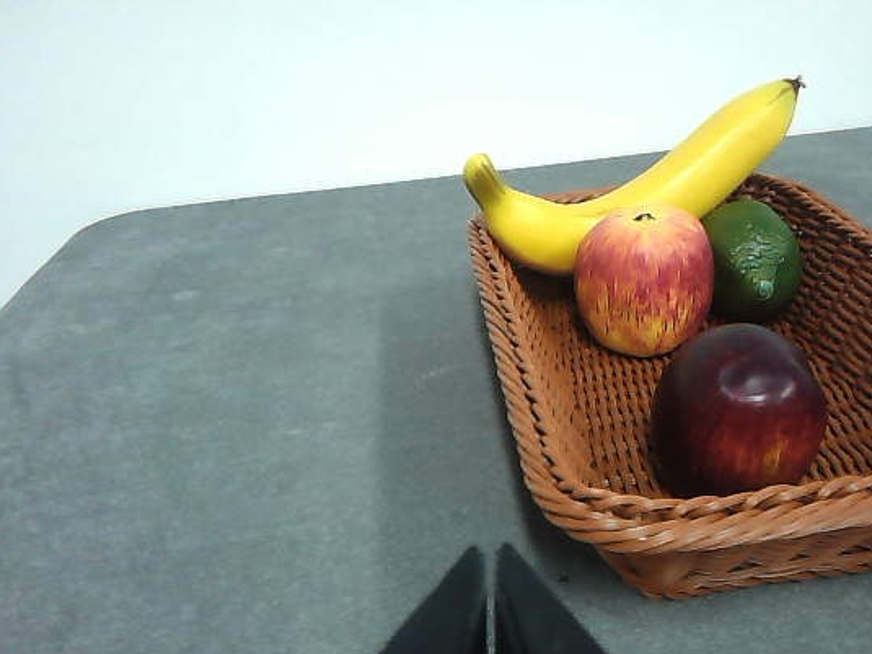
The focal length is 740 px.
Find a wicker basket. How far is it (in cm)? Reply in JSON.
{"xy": [742, 521], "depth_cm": 20.7}
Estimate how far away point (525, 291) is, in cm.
41.0
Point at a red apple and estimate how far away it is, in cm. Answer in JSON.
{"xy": [644, 279], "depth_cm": 34.3}
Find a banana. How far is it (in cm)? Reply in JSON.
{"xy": [657, 175], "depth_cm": 40.6}
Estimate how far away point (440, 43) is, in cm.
64.1
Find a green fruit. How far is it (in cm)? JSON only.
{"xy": [752, 255], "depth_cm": 37.1}
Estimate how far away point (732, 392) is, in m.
0.260
